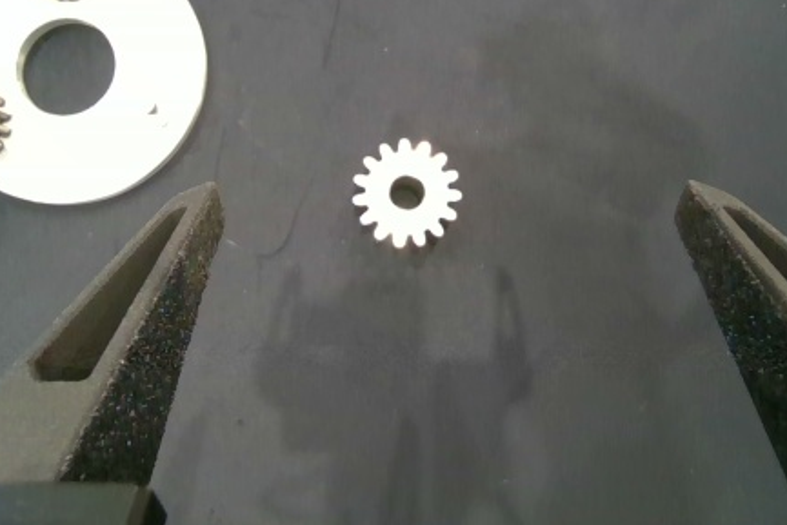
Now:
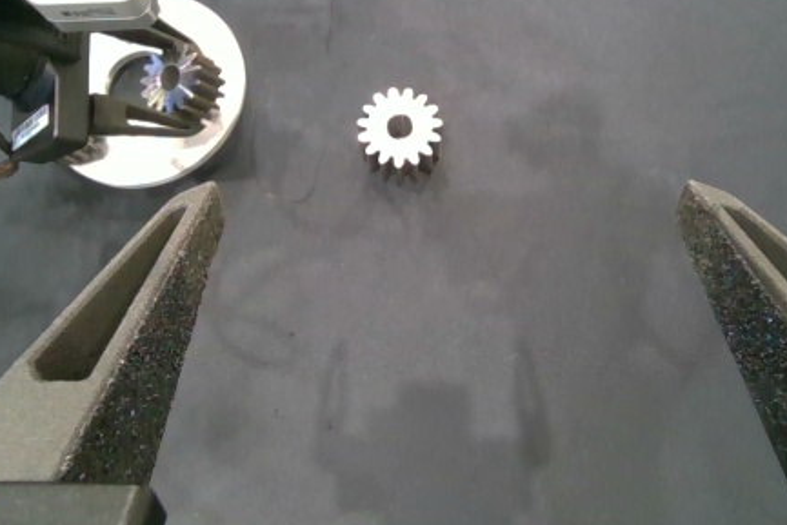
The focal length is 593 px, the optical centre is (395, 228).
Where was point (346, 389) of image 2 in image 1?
[298, 497]
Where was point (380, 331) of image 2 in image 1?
[348, 433]
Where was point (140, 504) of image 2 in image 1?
on the gripper
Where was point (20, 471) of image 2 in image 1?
on the gripper
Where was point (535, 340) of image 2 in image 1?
[529, 467]
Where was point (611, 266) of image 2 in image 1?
[633, 389]
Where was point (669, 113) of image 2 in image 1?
hidden
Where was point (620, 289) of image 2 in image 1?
[638, 419]
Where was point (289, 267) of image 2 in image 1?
[246, 339]
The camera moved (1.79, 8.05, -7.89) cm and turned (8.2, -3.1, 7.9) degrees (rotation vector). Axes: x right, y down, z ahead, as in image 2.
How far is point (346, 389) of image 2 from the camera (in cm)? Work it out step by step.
Match in image 1: (298, 497)
Lens distortion: small
Corrected for the turn = (298, 497) rotated by (-8.2, 3.1, -7.9) degrees = (371, 615)
Disparity in y = 615 - 389 = 226 px
Pixels from centre = 615 - 228 = 387 px
Depth = (focal length * move down - pixels from centre * move ahead) / disparity = (593 * 8.05 - 387 * (-7.89)) / 226 = (4773.65 - (-3053.43)) / 226 = 7827.08 / 226 = 34.6 cm
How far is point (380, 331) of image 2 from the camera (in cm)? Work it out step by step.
Match in image 1: (348, 433)
Lens distortion: small
Corrected for the turn = (348, 433) rotated by (-8.2, 3.1, -7.9) degrees = (415, 536)
Disparity in y = 536 - 331 = 205 px
Pixels from centre = 536 - 228 = 308 px
Depth = (focal length * move down - pixels from centre * move ahead) / disparity = (593 * 8.05 - 308 * (-7.89)) / 205 = (4773.65 - (-2430.12)) / 205 = 7203.77 / 205 = 35.1 cm
